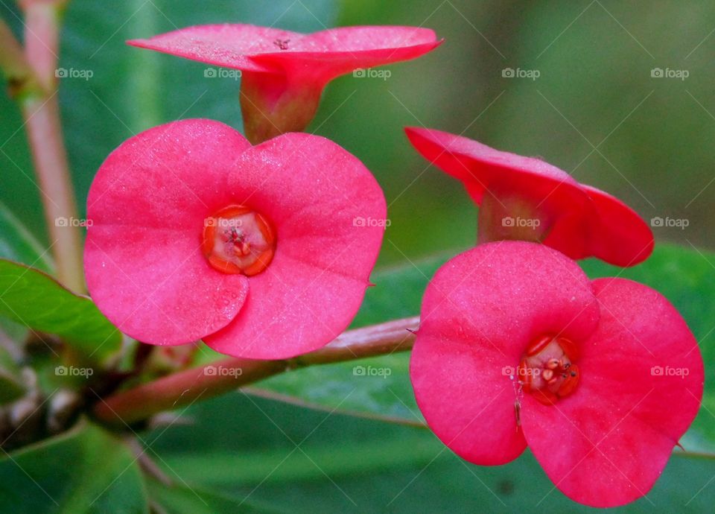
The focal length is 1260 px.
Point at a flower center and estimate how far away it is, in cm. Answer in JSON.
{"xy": [238, 240], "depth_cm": 5.5}
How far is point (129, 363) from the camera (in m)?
0.066
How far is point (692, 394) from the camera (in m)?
0.055
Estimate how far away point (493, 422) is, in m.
0.052
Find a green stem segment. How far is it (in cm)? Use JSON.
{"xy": [248, 372], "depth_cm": 5.8}
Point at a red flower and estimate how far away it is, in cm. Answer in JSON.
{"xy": [288, 64], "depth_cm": 5.7}
